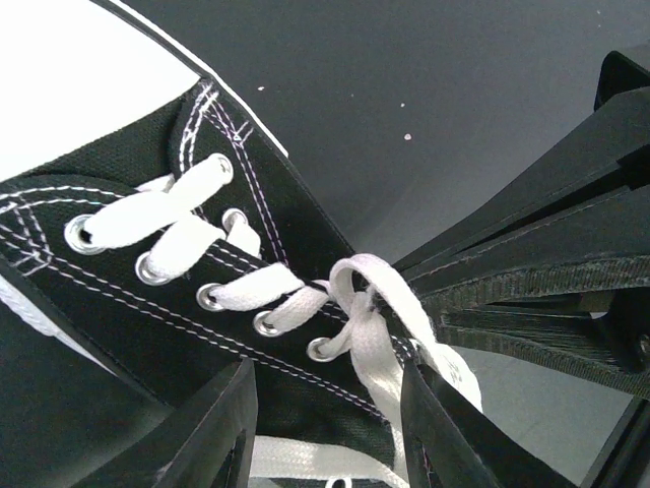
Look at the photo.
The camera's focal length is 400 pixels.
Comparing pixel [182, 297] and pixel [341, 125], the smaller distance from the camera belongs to pixel [182, 297].
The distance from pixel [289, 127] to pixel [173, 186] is 0.080 metres.
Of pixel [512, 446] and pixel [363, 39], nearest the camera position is pixel [512, 446].
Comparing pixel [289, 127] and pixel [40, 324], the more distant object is pixel [289, 127].
